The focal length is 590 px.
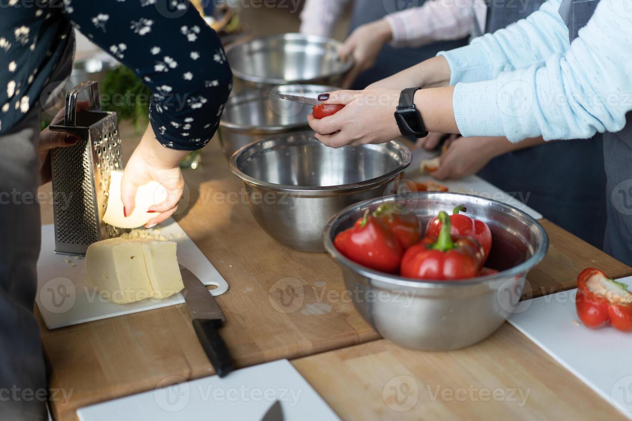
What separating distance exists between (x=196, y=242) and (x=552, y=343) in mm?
689

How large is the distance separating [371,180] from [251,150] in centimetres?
32

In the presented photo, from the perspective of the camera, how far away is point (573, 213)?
5.90ft

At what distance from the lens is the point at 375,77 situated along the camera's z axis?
247cm

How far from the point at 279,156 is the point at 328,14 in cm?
132

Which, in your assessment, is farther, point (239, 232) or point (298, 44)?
point (298, 44)

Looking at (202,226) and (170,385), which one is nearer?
(170,385)

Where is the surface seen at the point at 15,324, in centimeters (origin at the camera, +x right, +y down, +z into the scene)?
(-40, 15, 78)

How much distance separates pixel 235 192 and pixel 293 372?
0.68 meters

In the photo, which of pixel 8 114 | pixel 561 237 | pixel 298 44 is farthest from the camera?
pixel 298 44

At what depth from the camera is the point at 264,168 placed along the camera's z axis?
1.30m

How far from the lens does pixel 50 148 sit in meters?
1.09

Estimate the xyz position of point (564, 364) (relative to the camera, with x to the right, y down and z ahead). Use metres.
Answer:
(0.35, 0.22, 0.83)

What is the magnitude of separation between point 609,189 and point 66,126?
3.62 feet

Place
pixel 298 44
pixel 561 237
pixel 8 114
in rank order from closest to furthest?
pixel 8 114 < pixel 561 237 < pixel 298 44

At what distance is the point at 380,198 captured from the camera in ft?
3.23

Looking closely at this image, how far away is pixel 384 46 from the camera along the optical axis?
2477 mm

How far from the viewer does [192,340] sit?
89 cm

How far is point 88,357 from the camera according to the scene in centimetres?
86

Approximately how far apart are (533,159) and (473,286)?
1.13m

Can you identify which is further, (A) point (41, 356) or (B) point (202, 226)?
(B) point (202, 226)

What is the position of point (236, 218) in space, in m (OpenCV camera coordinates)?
(-0.18, 0.02, 1.30)

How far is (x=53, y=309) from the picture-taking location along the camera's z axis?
968 mm
